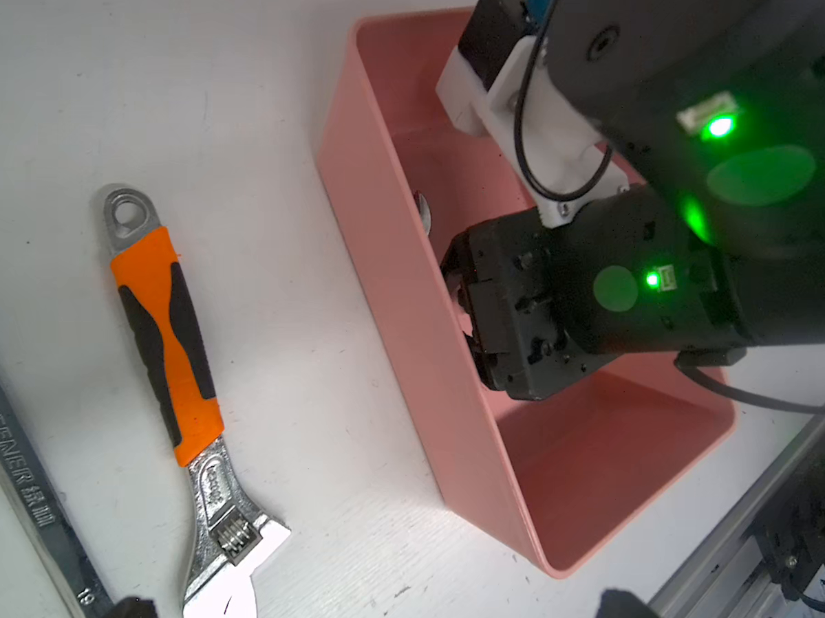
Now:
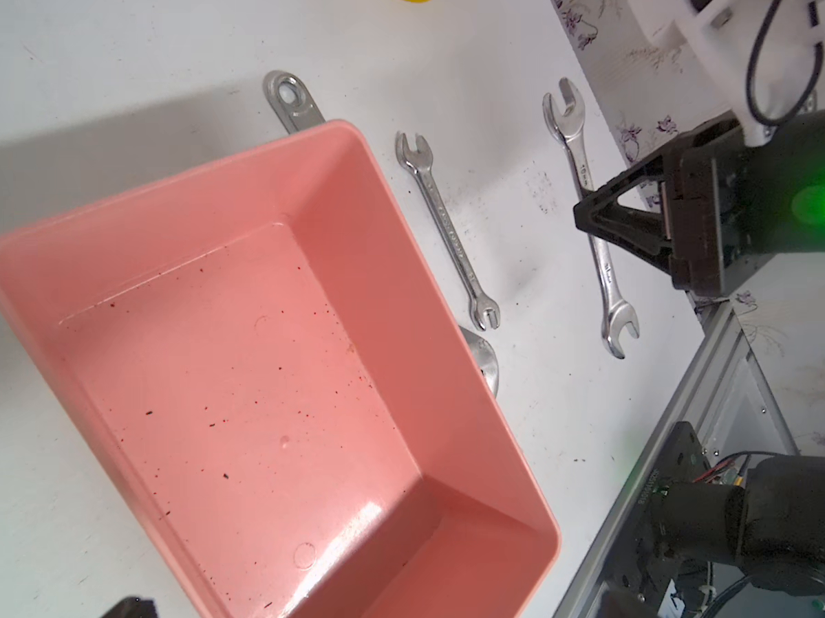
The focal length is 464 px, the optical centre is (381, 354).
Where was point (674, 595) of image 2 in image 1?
[824, 582]
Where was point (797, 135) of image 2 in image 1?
moved
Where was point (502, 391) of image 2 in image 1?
hidden
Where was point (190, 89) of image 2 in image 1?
[450, 1]
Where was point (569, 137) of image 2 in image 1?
hidden
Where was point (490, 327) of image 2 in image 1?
hidden
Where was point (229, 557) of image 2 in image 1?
hidden
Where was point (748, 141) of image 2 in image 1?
moved
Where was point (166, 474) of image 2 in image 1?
hidden
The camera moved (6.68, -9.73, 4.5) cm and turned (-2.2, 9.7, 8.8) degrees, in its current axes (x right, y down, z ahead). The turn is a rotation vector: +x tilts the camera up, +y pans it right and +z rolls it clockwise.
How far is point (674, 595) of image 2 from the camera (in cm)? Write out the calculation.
Match in image 1: (824, 582)
Lens distortion: small, but non-square pixels can throw off triangulation
Depth ≈ 42.8 cm
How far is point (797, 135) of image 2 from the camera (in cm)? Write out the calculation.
Match in image 1: it moved, so can't triangulate
Depth ≈ 20.4 cm
